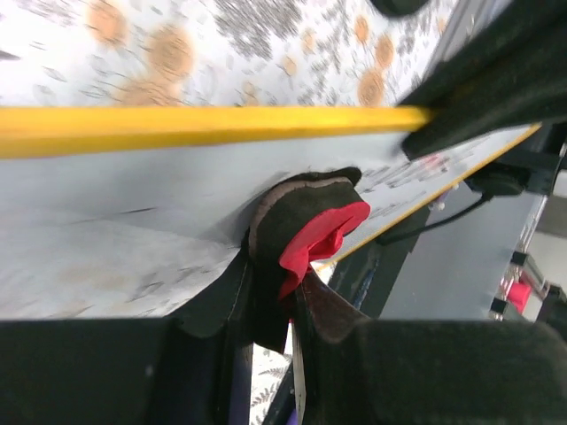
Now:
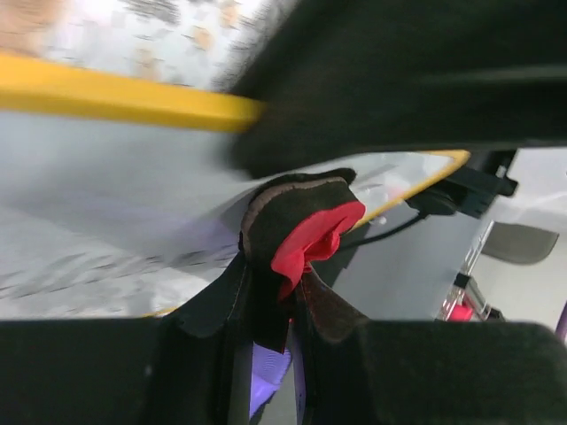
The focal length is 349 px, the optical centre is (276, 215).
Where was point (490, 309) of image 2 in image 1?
[549, 285]
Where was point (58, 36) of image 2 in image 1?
[190, 83]
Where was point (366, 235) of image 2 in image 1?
[427, 221]
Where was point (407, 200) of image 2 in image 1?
[470, 186]
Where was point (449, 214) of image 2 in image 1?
[514, 195]
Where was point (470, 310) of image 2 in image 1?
[529, 287]
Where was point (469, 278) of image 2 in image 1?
[526, 255]
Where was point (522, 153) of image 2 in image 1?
out of view
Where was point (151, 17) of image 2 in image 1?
[251, 55]
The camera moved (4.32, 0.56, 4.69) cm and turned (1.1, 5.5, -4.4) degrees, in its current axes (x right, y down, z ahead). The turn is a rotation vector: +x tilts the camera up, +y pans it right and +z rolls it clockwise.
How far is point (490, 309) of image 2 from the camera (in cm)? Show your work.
Match in image 1: (549, 285)
Lens distortion: small
Corrected for the turn = (549, 285) rotated by (-1.1, -5.5, 4.4) degrees = (494, 305)
Shift in x = 494 − 490 = 4 px, too small to triangulate
Estimated depth ≈ 85.4 cm
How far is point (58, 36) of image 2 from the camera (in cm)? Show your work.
Match in image 1: (190, 83)
Lens distortion: small
Corrected for the turn = (190, 83) rotated by (-1.1, -5.5, 4.4) degrees = (165, 79)
Shift in x = 165 − 58 = 107 px
Pixels from centre = 165 − 276 = -111 px
Depth = (focal length × move right − pixels from centre × move ahead) ÷ shift = (349 × 4.32 − (-111) × 4.69) ÷ 107 = (1507.68 − (-520.59)) ÷ 107 = 2028.27 ÷ 107 = 19.0 cm
